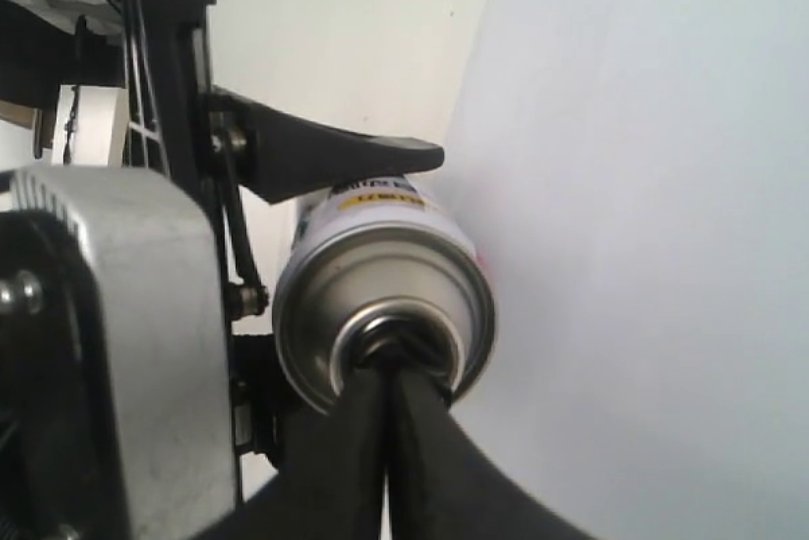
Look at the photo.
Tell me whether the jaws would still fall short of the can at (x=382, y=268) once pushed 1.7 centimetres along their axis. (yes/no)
Yes

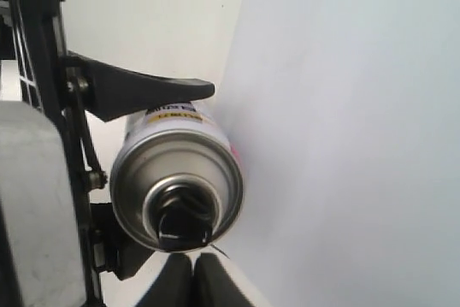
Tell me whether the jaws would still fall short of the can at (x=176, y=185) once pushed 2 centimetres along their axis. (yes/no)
Yes

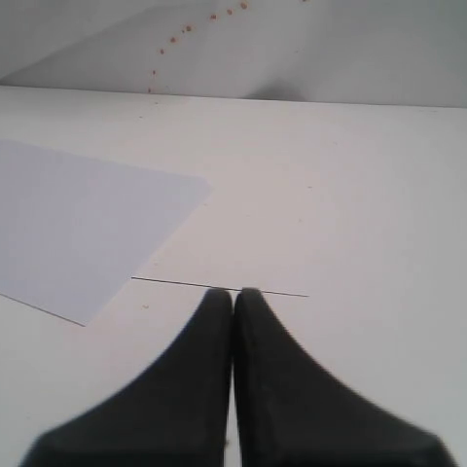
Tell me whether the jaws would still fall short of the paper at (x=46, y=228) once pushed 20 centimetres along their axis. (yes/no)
Yes

